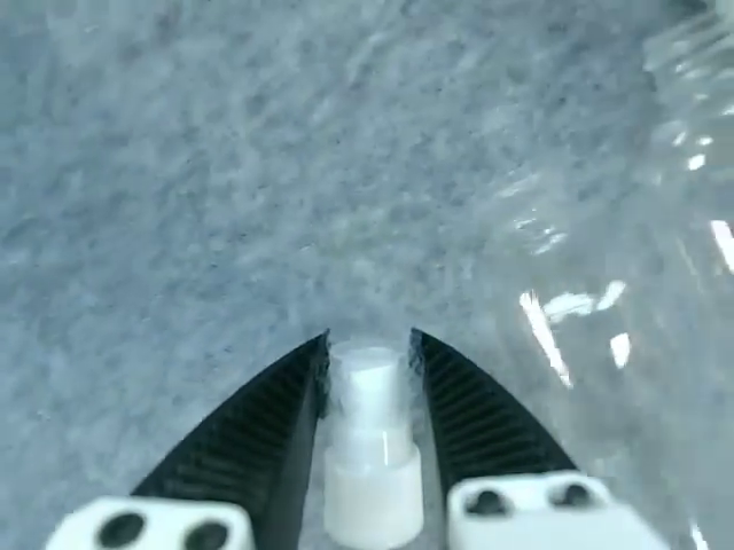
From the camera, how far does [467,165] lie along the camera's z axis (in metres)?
0.125

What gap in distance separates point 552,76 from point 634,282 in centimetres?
5.4

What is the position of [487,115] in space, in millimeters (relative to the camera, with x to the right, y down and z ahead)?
(28, -37, 121)

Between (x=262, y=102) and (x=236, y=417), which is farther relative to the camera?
(x=262, y=102)

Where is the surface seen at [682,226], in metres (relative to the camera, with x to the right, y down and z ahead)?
(0.075, -0.011, 0.124)

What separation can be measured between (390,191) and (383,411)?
54mm

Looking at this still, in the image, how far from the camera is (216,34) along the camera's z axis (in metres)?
0.123

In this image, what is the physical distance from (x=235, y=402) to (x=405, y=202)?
6.2 centimetres

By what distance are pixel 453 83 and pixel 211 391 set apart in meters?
0.106

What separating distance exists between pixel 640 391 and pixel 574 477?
0.068 m

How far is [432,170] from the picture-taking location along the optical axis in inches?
4.96

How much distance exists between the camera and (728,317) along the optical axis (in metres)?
0.128

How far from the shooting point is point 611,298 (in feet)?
0.427

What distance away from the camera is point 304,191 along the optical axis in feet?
0.429

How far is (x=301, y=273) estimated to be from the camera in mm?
137

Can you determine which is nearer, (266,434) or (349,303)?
(266,434)

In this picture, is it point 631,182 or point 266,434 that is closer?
point 266,434

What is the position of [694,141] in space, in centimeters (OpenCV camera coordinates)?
(7.5, -3.0, 11.8)

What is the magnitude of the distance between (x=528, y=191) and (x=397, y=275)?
3.8 centimetres

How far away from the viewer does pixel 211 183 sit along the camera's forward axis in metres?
0.133

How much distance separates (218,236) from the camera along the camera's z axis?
0.448 feet
